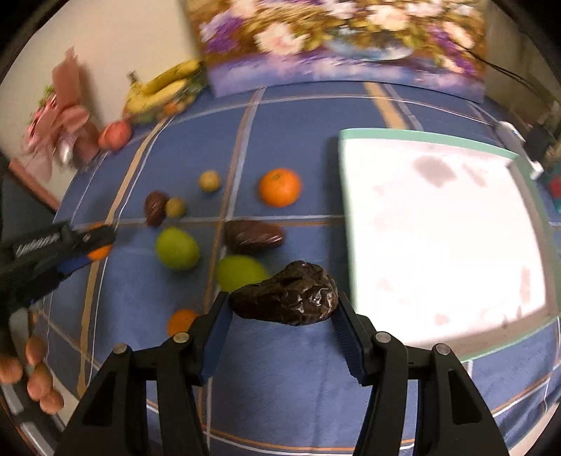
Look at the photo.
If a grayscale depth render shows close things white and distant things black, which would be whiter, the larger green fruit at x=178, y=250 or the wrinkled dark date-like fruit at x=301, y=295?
The wrinkled dark date-like fruit

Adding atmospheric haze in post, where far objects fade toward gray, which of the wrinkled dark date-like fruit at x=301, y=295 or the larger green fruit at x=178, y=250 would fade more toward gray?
The larger green fruit

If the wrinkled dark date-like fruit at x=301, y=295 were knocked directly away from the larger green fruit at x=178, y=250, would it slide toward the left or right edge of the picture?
Right

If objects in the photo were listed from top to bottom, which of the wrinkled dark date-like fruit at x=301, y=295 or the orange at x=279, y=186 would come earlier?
The orange

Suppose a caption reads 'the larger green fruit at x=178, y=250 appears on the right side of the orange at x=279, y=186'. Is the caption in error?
Yes

